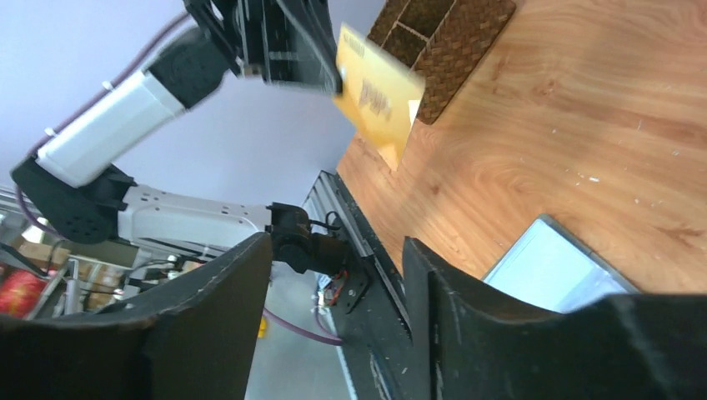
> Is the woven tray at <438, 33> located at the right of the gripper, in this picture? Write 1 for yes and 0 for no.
1
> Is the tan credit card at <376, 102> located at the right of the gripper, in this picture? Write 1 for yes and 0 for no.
1
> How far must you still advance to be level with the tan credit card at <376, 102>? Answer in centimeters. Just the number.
9.9
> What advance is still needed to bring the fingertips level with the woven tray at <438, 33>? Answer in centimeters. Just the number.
36.8
